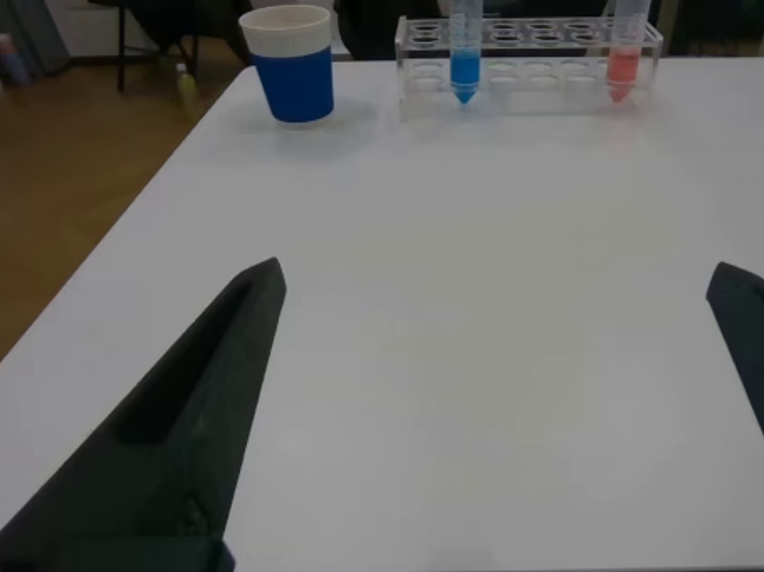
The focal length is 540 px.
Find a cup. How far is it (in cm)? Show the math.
Position in the image: (286, 31)
Opposite edges: (255, 65), (331, 63)
Size in pixels = sqrt((331 - 255)^2 + (65 - 63)^2) = 76 px
Physical size ≈ 6.4 cm
Distance from the camera = focal length * physical size / size in pixels = 540 * 6.4 / 76 = 45.5 cm
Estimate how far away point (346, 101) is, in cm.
55.6
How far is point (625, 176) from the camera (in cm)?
43.4
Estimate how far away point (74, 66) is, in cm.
270.0
